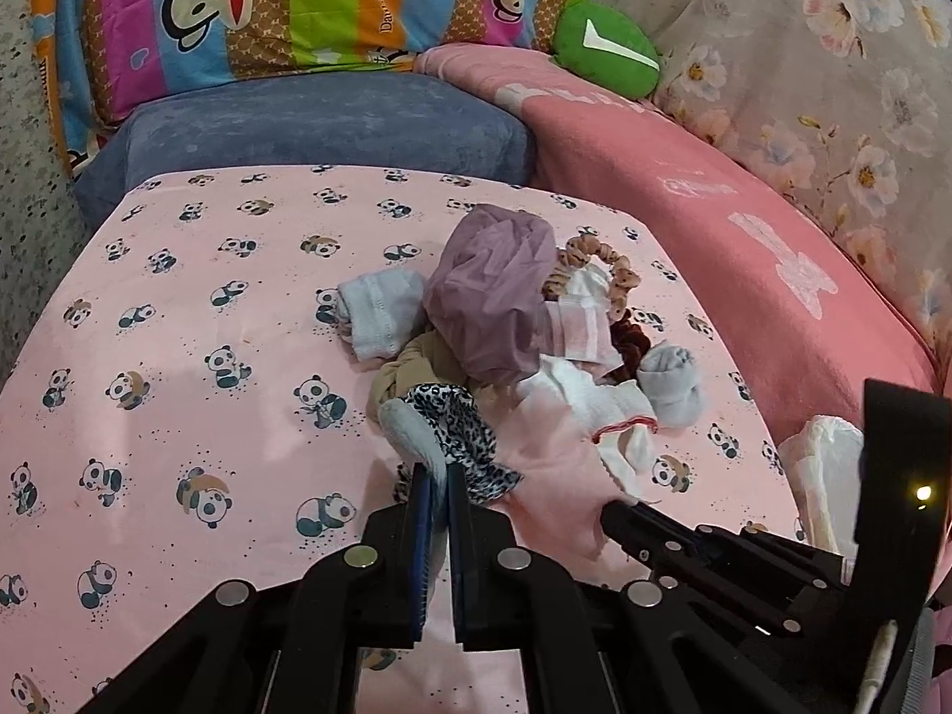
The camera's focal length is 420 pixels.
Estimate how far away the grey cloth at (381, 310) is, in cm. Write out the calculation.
Real span ≈ 5.6 cm
Edges: (381, 271), (381, 357)
Span in the image = 357 - 271 = 86 px
Distance = focal length * real span / span in the image = 420 * 5.6 / 86 = 27.3 cm
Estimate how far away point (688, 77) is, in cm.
82.7
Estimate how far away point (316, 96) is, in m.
0.631
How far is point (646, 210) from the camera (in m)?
0.545
